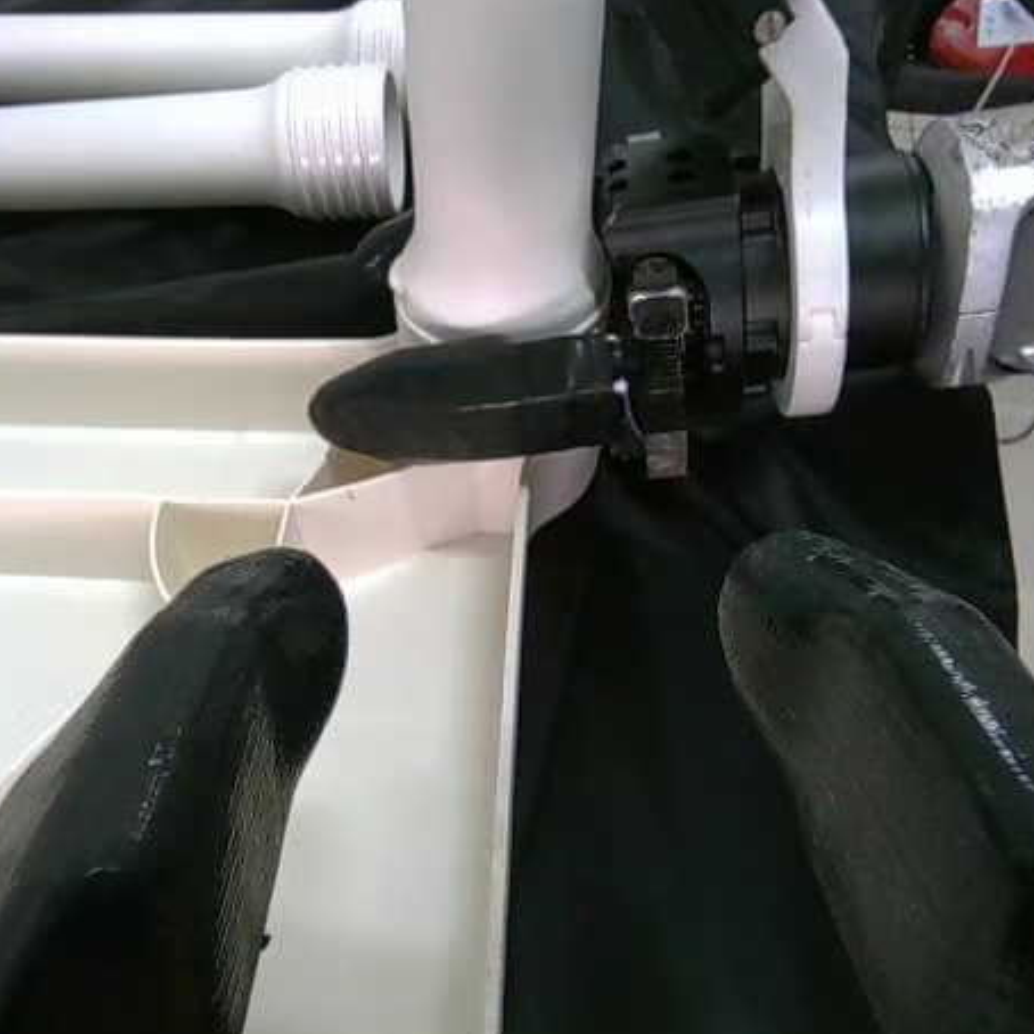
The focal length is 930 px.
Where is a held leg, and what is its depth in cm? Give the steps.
Position in the image: (504, 135)
Endpoints: (413, 158), (595, 158)
Span in pixels = 595 - 413 = 182 px
Actual span ≈ 3.8 cm
Depth = focal length × actual span / span in pixels = 930 × 3.8 / 182 = 19.4 cm
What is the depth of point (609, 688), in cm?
21.5
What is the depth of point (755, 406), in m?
0.265
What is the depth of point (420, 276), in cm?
20.9
